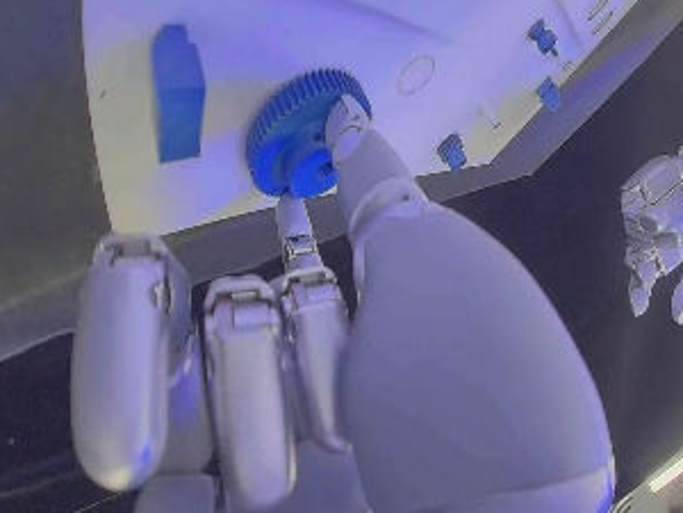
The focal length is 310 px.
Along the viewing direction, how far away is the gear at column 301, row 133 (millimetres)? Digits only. 119
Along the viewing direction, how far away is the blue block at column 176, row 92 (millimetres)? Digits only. 59
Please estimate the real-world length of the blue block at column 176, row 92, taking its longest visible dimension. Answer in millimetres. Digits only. 32
